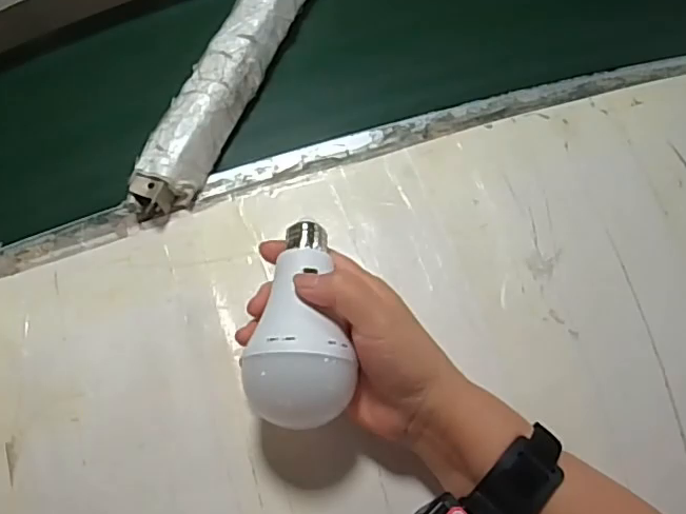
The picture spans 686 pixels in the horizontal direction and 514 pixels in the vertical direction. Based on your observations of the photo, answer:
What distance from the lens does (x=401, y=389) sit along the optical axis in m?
0.353

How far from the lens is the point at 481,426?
346 millimetres

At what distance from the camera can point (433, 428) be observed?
14.02 inches

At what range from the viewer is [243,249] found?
1.513ft

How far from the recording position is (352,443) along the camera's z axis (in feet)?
1.315

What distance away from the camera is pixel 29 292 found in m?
0.449

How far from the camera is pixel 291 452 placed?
397mm

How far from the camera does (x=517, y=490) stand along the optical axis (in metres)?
0.329

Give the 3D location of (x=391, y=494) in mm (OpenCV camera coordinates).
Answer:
(35, 148, 390)

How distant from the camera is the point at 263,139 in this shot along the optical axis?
50.7 cm

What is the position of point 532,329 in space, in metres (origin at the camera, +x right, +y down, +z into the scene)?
(0.131, 0.047, 0.428)
